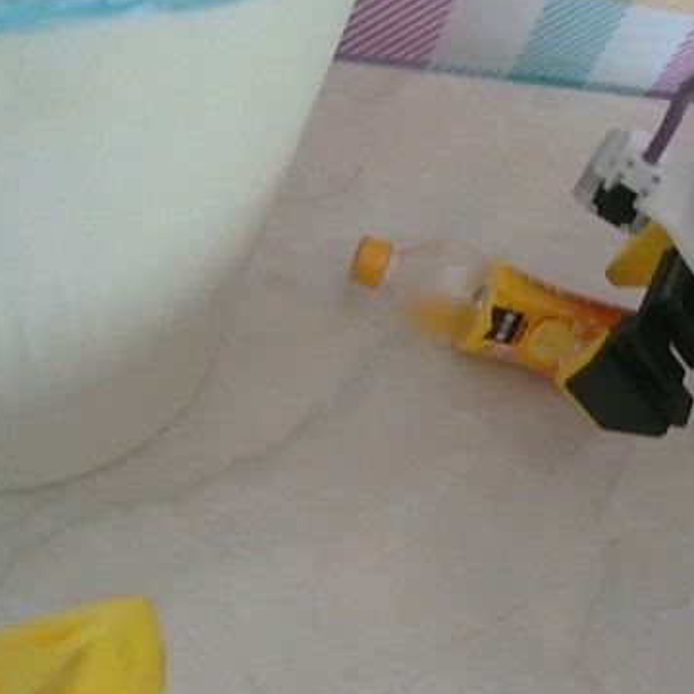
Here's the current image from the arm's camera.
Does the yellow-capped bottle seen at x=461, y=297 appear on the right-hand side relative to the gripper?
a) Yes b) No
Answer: a
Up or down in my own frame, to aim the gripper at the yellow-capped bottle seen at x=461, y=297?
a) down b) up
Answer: a
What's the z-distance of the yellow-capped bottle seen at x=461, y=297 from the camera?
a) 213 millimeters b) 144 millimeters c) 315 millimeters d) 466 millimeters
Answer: d
